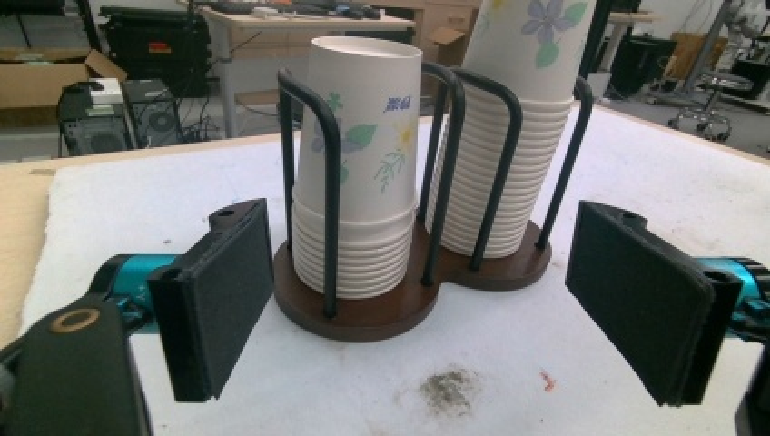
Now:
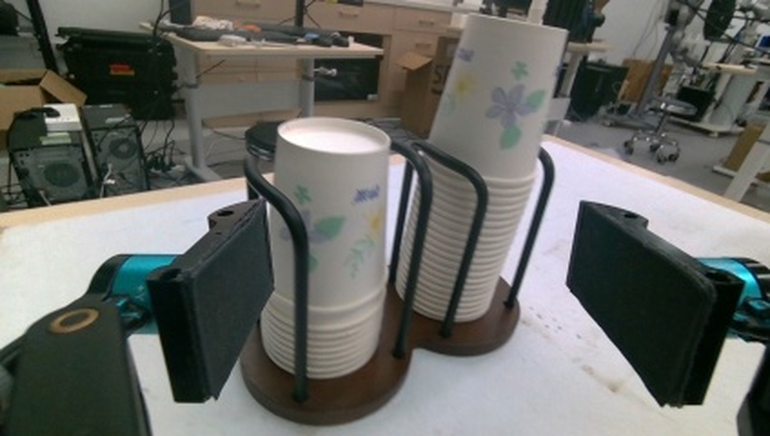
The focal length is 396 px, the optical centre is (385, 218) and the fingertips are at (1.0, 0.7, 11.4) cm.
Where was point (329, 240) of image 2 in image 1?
[360, 150]
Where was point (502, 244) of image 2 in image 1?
[535, 174]
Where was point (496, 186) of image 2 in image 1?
[531, 109]
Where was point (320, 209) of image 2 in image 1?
[351, 117]
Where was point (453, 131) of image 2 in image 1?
[486, 53]
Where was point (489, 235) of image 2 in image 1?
[522, 163]
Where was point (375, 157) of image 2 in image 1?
[406, 64]
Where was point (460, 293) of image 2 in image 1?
[490, 226]
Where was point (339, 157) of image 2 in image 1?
[370, 60]
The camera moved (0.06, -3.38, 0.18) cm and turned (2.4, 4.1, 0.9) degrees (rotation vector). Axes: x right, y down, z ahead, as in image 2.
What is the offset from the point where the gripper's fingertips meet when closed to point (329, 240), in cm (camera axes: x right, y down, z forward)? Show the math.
Same point in image 1: (360, 150)
Lens distortion: small
Corrected for the turn = (360, 150) rotated by (-2.4, -4.1, -0.9) degrees = (331, 167)
Shift in y = 167 - 240 = -73 px
Pixels from centre = 167 - 218 = -51 px
Depth = (focal length × move down - pixels from centre × move ahead) / shift = (396 × (-3.38) - (-51) × 0.18) / (-73) = (-1338.48 - (-9.18)) / (-73) = -1329.3 / (-73) = 18.2 cm
Right of the camera = (x - centre x) × depth / focal length = (329 - 385) × 18.2 / 396 = -2.6 cm
Down from the camera = (y - centre y) × depth / focal length = (240 - 218) × 18.2 / 396 = 1.0 cm
From the fingertips = (right, down, depth) - fingertips = (-2.6, 1.0, 18.2) - (1.0, 0.7, 11.4) = (-3.6, 0.3, 6.8) cm
Would the fingertips close on that exact spot? no
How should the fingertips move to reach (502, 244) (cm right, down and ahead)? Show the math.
Same point in image 1: (535, 174)
Lens distortion: small
Corrected for the turn = (535, 174) rotated by (-2.4, -4.1, -0.9) degrees = (502, 190)
Shift in y = 190 - 244 = -54 px
Pixels from centre = 190 - 218 = -28 px
Depth = (focal length × move down - pixels from centre × move ahead) / shift = (396 × (-3.38) - (-28) × 0.18) / (-54) = (-1338.48 - (-5.04)) / (-54) = -1333.44 / (-54) = 24.7 cm
Right of the camera = (x - centre x) × depth / focal length = (502 - 385) × 24.7 / 396 = 7.3 cm
Down from the camera = (y - centre y) × depth / focal length = (244 - 218) × 24.7 / 396 = 1.6 cm
From the fingertips = (right, down, depth) - fingertips = (7.3, 1.6, 24.7) - (1.0, 0.7, 11.4) = (6.3, 0.9, 13.3) cm
Would the fingertips close on that exact spot? no
